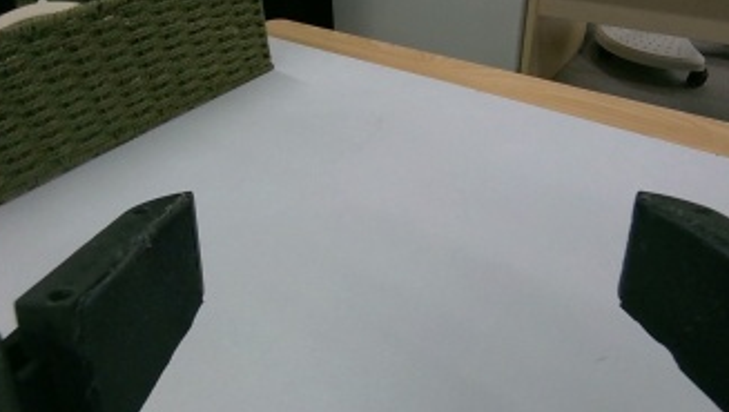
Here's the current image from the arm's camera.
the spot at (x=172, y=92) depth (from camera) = 45 centimeters
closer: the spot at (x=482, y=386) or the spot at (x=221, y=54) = the spot at (x=482, y=386)
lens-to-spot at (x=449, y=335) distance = 26 centimeters
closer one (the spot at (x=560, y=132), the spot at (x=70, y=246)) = the spot at (x=70, y=246)
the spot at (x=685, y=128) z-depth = 42 centimeters
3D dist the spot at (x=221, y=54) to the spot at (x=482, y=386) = 39 centimeters
